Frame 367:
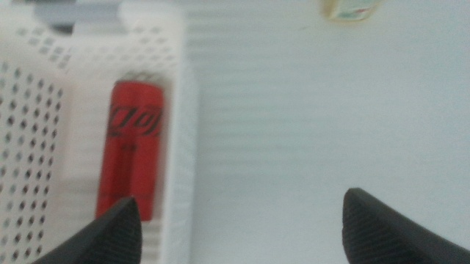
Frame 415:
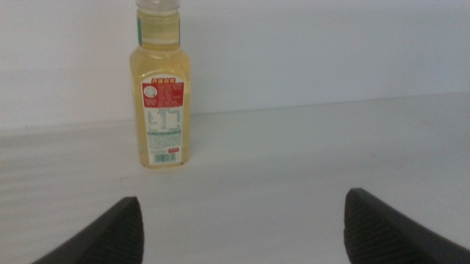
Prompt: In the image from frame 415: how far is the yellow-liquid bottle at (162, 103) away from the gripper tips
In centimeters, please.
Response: 25.4 centimeters.

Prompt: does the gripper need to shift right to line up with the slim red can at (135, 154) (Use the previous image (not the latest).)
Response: No.

